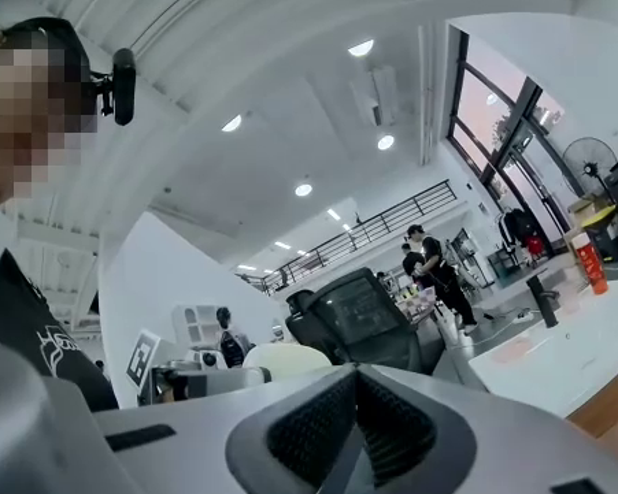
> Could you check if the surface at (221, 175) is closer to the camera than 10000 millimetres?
Yes.
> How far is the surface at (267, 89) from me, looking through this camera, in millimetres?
It's about 4242 millimetres away.
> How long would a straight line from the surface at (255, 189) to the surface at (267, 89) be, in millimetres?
About 3204 millimetres.
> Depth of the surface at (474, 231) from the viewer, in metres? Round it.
The surface at (474, 231) sits about 5.06 metres away.
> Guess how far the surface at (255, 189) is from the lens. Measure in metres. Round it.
Looks like 6.89 metres.
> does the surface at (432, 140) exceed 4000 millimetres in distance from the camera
Yes.
